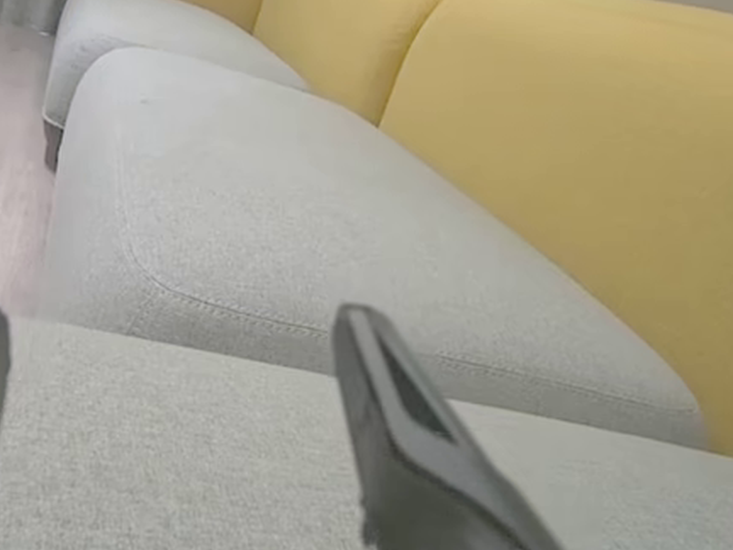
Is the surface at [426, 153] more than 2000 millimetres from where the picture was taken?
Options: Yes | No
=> No
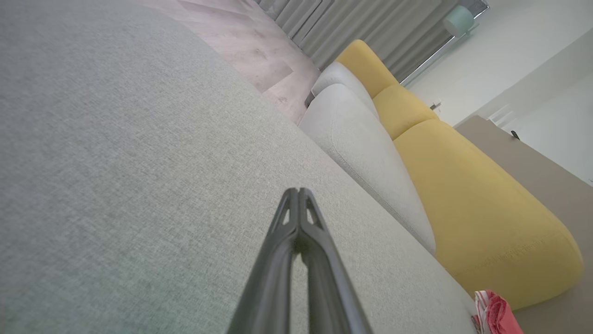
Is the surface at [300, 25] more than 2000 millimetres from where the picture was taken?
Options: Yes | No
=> Yes
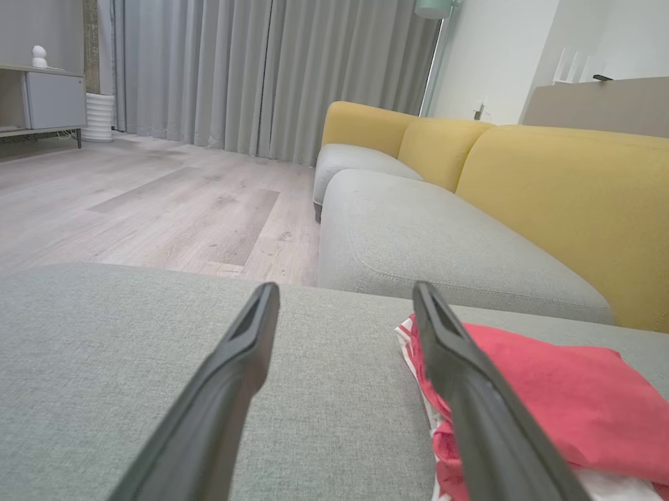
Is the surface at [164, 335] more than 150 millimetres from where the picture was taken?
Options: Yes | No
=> Yes
